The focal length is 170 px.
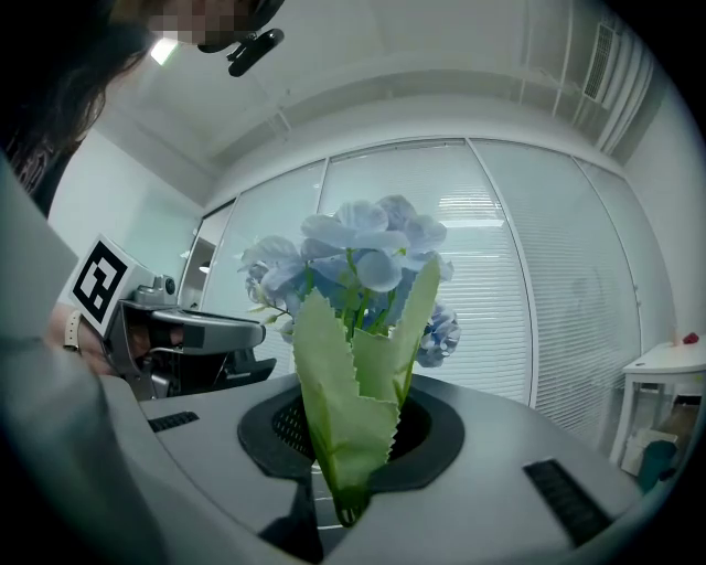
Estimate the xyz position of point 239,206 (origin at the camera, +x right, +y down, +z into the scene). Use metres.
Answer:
(-1.095, -0.720, 1.331)

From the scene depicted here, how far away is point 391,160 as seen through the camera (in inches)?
38.73

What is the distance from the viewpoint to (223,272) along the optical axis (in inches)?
43.45

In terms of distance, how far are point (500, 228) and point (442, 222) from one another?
293 mm

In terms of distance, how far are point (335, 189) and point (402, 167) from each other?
1.510 feet

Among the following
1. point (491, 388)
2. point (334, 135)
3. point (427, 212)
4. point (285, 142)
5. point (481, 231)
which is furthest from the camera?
point (285, 142)

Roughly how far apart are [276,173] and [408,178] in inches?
45.72

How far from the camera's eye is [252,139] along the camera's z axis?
164.6 centimetres

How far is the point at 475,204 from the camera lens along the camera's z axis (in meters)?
0.715

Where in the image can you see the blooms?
[359,255]

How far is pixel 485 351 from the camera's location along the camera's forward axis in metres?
0.535

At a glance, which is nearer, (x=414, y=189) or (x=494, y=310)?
(x=494, y=310)

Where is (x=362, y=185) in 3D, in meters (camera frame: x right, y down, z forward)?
(0.050, -0.606, 0.963)

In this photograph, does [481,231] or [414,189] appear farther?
[414,189]

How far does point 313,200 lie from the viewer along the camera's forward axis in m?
1.023

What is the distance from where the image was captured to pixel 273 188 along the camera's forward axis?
123.6 cm

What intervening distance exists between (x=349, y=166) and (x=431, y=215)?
72.0 cm

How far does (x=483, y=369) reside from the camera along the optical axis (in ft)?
1.698
